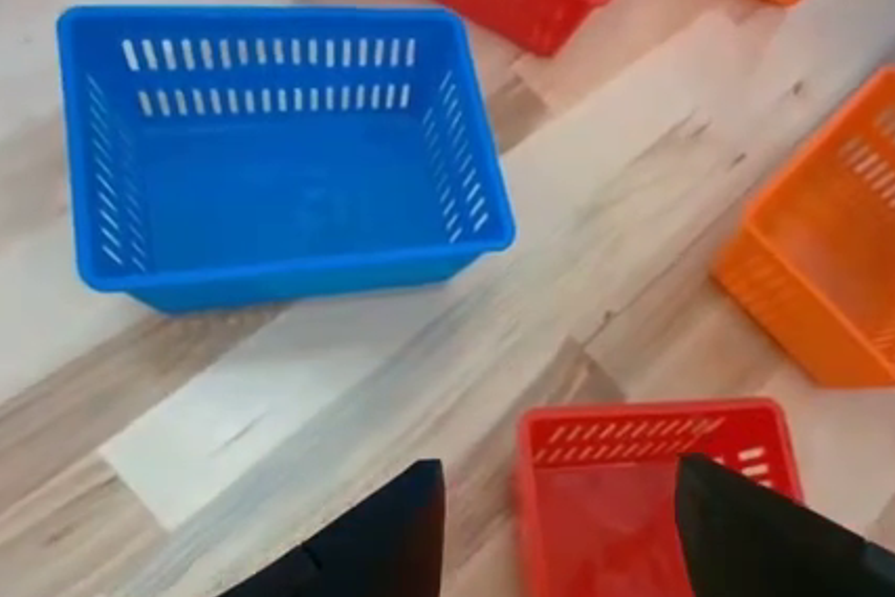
Which way, left or right, should the robot turn its wrist to bring the orange basket @ (860, 262) to the middle of the picture? Answer: right
To keep the orange basket @ (860, 262) in view, which half of the photo should you cover, the right or left? Answer: left
